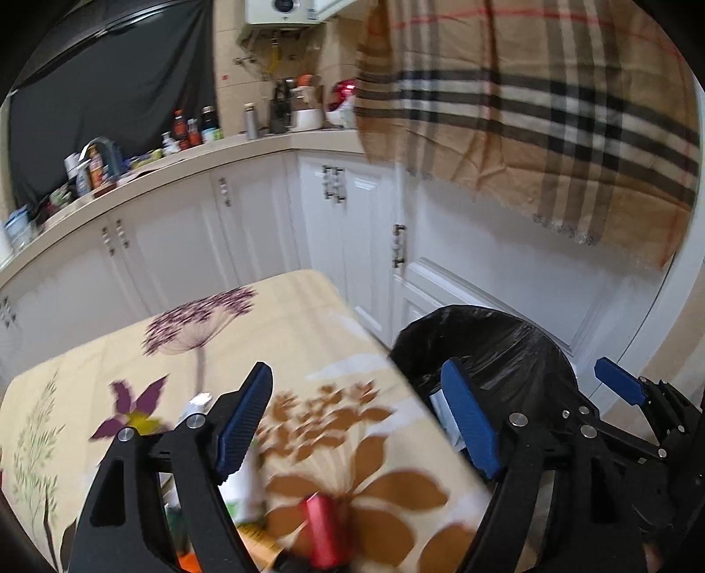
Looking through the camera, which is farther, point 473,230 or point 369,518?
point 473,230

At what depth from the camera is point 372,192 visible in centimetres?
67.9

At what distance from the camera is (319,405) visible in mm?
208

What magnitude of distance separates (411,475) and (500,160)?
391mm

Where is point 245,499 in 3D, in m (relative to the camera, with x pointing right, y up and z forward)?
(-0.071, -0.130, 0.125)

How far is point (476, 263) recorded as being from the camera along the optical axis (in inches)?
19.34

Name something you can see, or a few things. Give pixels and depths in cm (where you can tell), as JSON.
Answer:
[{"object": "red cylinder", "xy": [324, 536]}, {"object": "tan plaid cloth", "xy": [551, 110], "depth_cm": 20.8}, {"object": "kitchen counter", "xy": [185, 163], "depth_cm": 71.9}, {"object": "worktop", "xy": [282, 318], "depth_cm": 29.7}]

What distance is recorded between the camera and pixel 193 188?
79.5 cm

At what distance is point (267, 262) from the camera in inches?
45.02

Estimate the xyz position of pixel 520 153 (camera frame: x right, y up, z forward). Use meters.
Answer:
(0.223, 0.193, 0.279)

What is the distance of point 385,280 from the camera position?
0.788 m

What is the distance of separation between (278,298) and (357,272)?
60.1 centimetres

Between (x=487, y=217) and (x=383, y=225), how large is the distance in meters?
0.315

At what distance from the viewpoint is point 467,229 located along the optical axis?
0.477 metres

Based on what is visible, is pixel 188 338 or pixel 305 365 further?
pixel 188 338

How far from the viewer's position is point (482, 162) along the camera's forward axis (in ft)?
1.078

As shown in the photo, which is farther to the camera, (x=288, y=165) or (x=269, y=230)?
(x=269, y=230)

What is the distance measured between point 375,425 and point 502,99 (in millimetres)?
417
